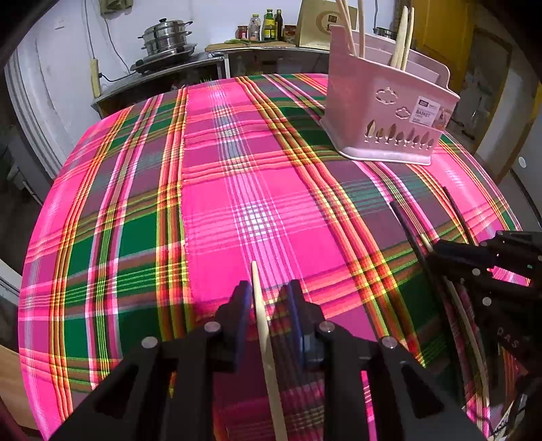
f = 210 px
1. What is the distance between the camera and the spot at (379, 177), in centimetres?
About 18.2 cm.
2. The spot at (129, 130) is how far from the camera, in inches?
The spot at (129, 130) sits about 10.2 in away.
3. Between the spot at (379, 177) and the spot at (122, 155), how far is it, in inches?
About 12.3 in.
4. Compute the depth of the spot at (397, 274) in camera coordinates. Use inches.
5.1 in or so.
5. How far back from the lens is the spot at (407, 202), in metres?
Estimated at 0.166 m.
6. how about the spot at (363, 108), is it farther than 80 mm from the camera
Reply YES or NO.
YES
